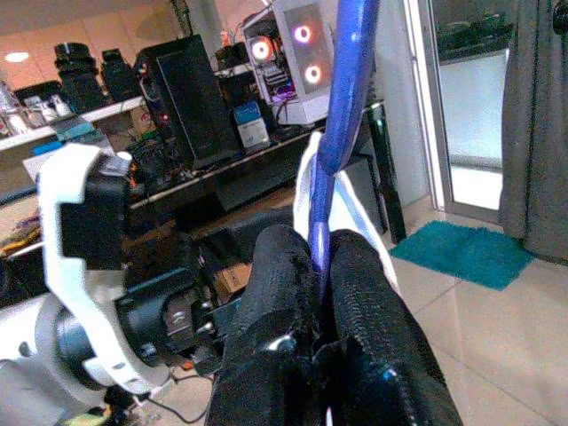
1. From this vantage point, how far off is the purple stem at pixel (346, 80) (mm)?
About 67 mm from the camera.
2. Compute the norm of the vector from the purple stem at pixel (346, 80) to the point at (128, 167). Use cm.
It's about 13.6 cm.
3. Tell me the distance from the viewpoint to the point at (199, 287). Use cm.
I'd estimate 18.1 cm.
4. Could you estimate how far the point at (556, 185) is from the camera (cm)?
Somewhere near 113.6 cm.
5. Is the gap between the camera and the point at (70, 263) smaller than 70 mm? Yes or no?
no
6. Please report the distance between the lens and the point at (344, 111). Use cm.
Maybe 6.9 cm.
